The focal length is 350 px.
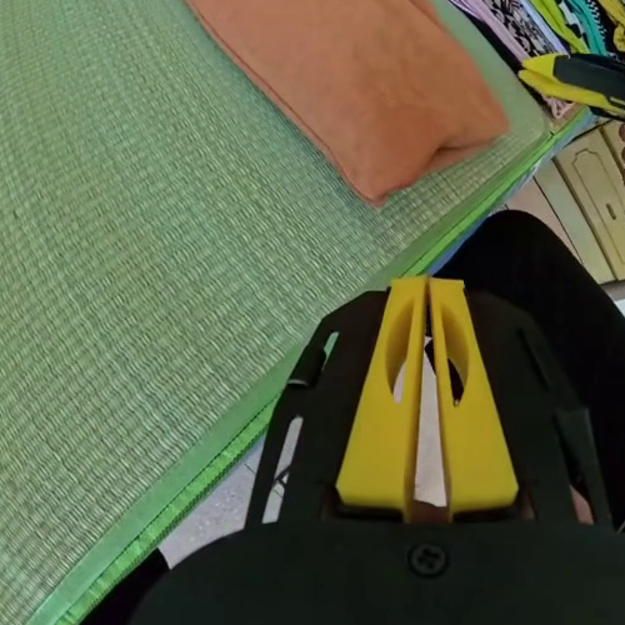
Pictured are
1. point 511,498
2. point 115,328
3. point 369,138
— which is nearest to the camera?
point 511,498

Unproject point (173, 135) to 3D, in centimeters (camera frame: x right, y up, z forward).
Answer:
(-13.9, 15.7, 30.0)

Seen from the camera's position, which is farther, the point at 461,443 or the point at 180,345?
the point at 180,345

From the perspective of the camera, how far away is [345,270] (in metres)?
0.332

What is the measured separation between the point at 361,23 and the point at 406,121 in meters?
0.171

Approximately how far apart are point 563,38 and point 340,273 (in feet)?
2.194

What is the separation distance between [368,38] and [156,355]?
17.29 inches

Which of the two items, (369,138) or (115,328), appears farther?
(369,138)

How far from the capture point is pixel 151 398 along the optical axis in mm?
267

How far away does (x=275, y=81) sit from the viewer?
1.072ft

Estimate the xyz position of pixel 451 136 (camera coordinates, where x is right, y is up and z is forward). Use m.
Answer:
(0.163, 0.222, 0.379)

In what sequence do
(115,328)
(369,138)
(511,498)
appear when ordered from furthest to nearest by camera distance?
(369,138), (115,328), (511,498)

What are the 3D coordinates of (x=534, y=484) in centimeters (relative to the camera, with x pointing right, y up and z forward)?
(4.1, -3.5, 5.4)

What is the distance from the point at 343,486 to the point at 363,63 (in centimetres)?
45.7

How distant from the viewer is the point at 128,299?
10.79 inches

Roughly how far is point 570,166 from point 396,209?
168.1 centimetres

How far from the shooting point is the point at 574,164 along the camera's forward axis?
1325mm

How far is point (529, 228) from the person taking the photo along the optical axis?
41.4 centimetres

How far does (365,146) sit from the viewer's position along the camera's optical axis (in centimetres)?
34.3

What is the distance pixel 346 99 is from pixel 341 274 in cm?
20.0

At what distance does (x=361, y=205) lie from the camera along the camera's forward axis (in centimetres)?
34.9

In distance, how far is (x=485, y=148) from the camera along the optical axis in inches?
17.18
